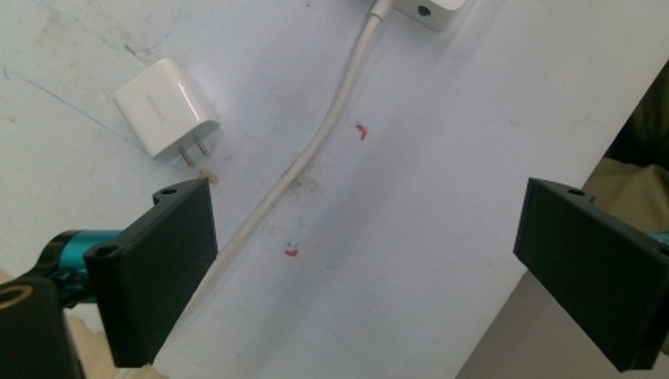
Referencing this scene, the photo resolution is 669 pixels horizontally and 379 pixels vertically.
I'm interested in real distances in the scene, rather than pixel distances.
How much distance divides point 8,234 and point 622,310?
0.354m

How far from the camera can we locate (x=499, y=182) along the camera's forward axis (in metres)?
0.229

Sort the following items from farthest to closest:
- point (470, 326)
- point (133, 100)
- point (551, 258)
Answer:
point (470, 326) → point (133, 100) → point (551, 258)

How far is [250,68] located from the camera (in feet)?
0.775

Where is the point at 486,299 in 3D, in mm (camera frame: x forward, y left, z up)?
(234, -104, -75)

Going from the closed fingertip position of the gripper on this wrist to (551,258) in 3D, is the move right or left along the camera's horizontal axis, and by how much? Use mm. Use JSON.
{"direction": "right", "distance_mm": 46}

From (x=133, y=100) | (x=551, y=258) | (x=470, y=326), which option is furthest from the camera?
(x=470, y=326)

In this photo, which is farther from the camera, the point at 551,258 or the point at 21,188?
the point at 21,188

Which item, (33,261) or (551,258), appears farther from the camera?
(33,261)

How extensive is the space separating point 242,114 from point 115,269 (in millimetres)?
190

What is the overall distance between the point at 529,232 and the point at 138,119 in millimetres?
222

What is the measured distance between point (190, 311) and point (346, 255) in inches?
4.77

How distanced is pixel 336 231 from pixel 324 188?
0.031 m

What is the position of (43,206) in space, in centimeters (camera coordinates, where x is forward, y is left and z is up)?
(25.1, 21.5, -1.2)

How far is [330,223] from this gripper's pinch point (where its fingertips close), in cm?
12.6

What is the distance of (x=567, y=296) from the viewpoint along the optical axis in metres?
0.081

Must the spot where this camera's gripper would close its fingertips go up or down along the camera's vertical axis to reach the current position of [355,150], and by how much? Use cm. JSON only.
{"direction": "up", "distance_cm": 3.4}

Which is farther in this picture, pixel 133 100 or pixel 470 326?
pixel 470 326

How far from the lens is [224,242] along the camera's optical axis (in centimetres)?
24.3

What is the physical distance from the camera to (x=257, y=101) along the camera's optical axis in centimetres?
23.7

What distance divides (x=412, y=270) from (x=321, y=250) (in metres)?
0.065

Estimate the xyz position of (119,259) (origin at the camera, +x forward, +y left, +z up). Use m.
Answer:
(0.062, 0.039, -0.013)

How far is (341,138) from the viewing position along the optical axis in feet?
0.770

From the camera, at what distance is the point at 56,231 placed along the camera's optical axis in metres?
0.251

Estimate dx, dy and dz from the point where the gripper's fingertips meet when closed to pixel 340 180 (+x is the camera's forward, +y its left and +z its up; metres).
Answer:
(0.123, 0.006, 0.014)

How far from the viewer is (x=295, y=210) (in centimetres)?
23.9

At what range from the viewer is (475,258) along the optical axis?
23.3 cm
